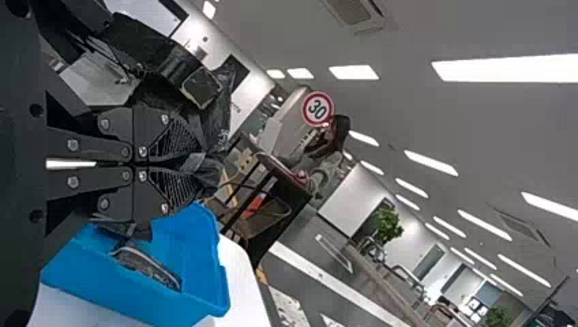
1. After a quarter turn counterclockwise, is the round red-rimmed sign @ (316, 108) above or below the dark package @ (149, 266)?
above
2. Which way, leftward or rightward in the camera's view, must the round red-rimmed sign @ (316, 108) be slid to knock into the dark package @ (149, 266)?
leftward
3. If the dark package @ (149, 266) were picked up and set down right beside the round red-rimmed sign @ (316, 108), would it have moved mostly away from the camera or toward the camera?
away from the camera
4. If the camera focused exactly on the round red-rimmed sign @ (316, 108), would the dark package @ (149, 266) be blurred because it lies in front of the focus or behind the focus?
in front of the focus
